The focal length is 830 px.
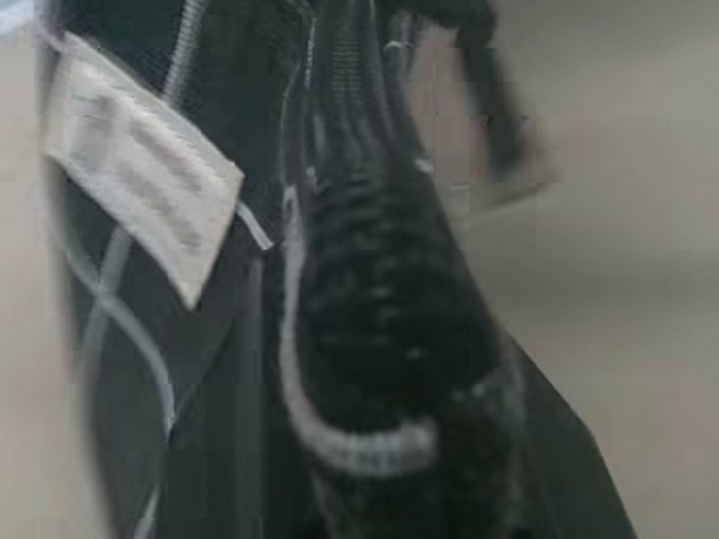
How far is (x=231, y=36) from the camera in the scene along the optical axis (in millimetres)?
107

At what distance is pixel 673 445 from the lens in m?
0.147

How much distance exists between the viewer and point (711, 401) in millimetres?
150

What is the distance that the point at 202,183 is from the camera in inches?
4.37

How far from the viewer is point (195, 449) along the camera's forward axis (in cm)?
6.8

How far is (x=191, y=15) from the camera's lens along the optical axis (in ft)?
0.364

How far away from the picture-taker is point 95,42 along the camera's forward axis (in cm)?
12.2

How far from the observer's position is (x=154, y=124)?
11.8cm

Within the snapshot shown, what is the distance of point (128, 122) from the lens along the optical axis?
122 mm
